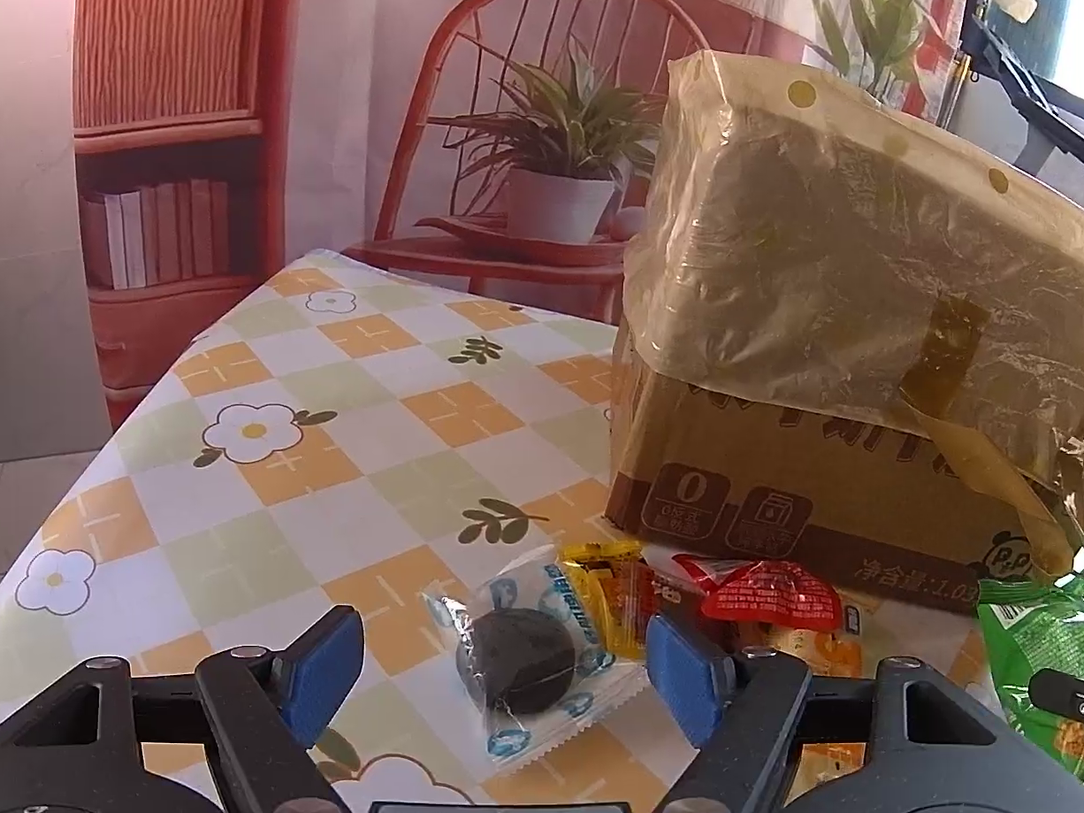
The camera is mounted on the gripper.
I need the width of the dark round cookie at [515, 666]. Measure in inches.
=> Around 1.8 in
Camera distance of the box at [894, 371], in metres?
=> Around 0.243 m
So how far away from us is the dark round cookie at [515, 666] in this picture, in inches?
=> Around 9.3 in
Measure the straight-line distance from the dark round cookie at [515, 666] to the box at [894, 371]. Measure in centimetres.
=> Around 19.7 cm
